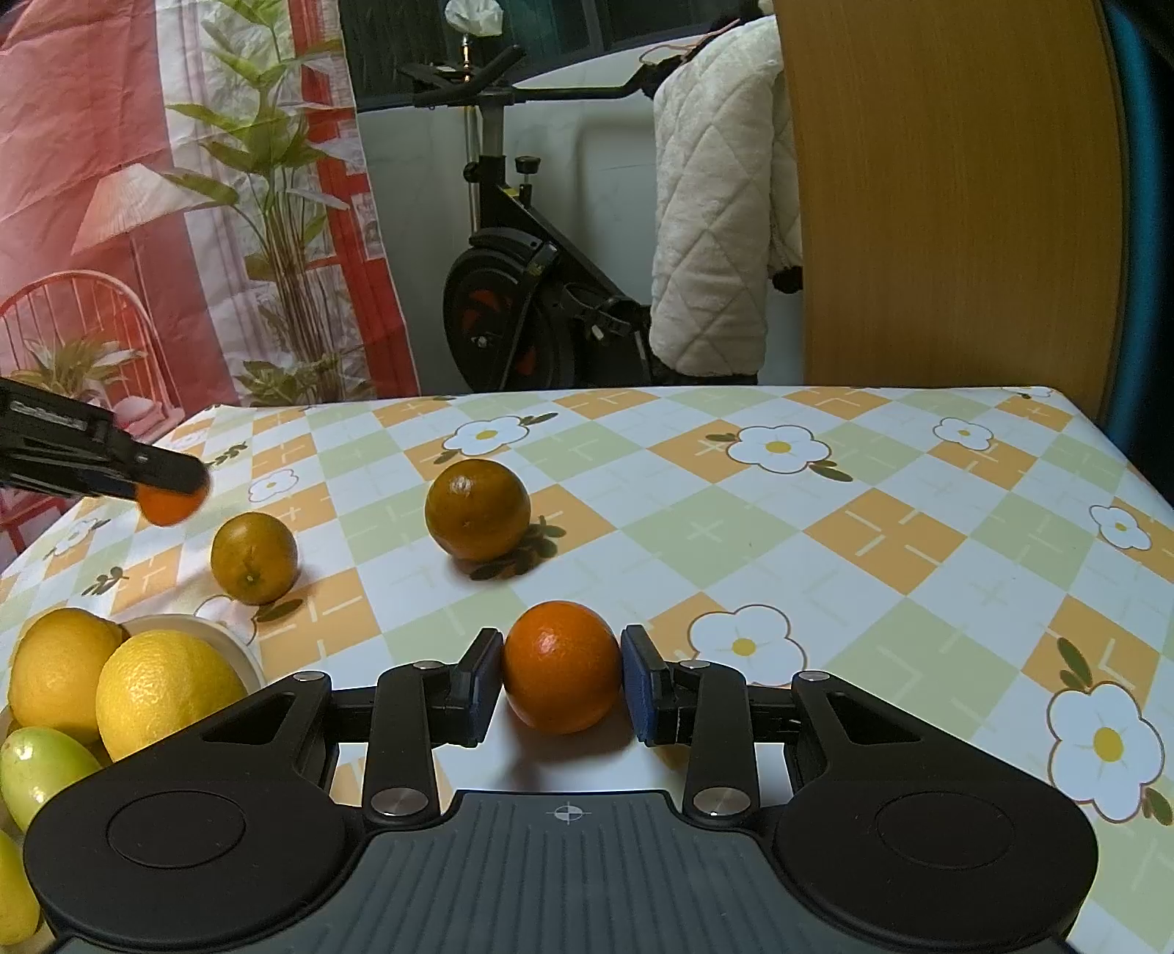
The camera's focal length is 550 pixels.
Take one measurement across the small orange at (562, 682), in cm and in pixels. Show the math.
True span ~ 3.5 cm
Endpoints: (562, 601), (562, 734)
Apparent span = 734 - 601 = 133 px
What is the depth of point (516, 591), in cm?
21.9
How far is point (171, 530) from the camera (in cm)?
31.9
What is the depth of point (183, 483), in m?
0.213
